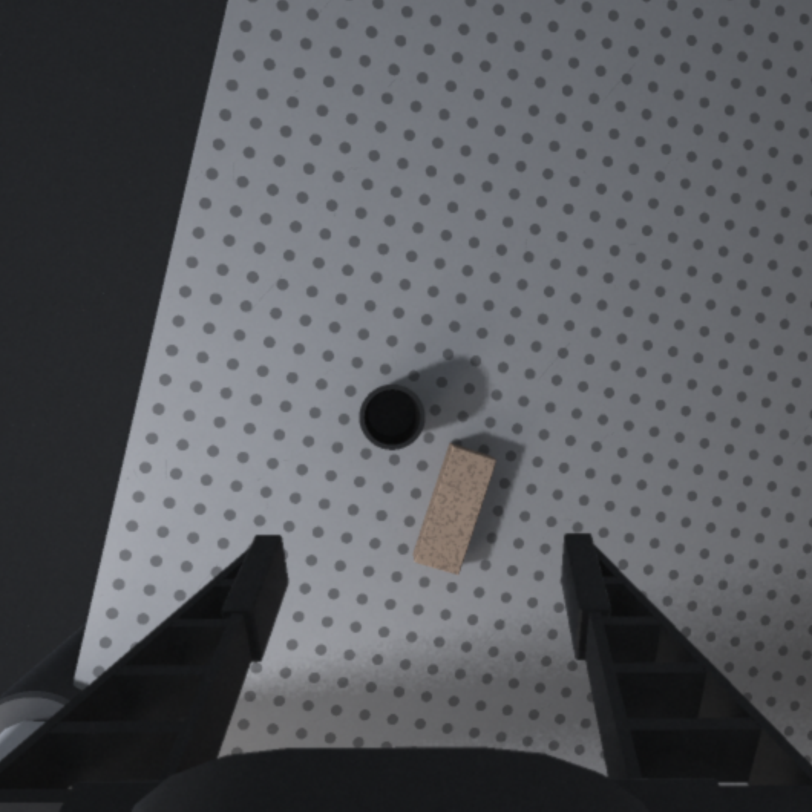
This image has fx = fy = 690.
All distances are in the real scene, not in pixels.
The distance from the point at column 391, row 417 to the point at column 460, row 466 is 65mm.
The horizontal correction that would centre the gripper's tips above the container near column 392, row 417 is 9mm.
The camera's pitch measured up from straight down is 4°.
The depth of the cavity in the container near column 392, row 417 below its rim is 48mm.
